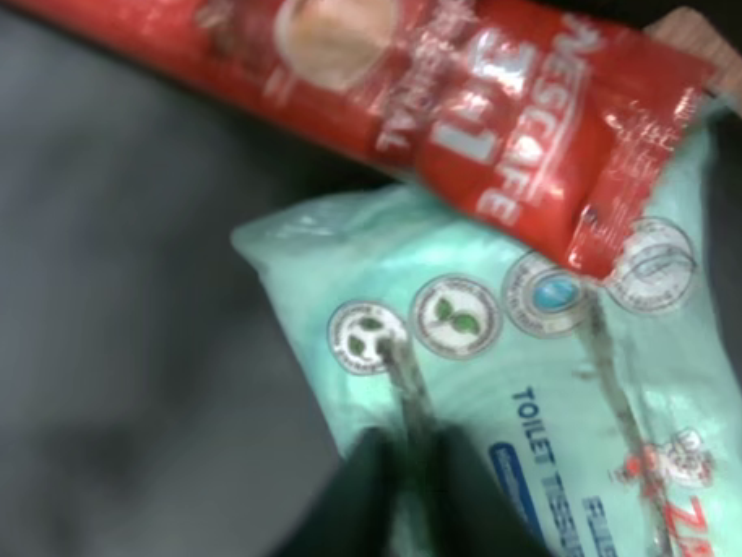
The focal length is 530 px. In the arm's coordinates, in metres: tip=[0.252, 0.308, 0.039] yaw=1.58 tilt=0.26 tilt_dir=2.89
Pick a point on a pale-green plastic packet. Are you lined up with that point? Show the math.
Pale-green plastic packet: at (572, 366)
Going straight down, the gripper lands at: (411, 455)
Error right in the picture ≈ 0.023 m
Error up in the picture ≈ 0.021 m
Picture right, in the arm's axes = (cos(yaw), sin(yaw)) = (cos(1.58), sin(1.58)) = (-0.009, 1.000)
Picture up, in the arm's axes = (-sin(yaw), cos(yaw)) = (-1.000, -0.009)
Move = error right × picture right + error up × picture up = 0.023 × (-0.009, 1.000) + 0.021 × (-1.000, -0.009) = (-0.021, 0.023) m
Target = tip + move = (0.252, 0.308) + (-0.021, 0.023) = (0.231, 0.331) m
Distance to move = √((-0.021)² + 0.023²) = 0.031 m
Lined up (within 0.02 m)? 0.031 ≥ 0.02, so no
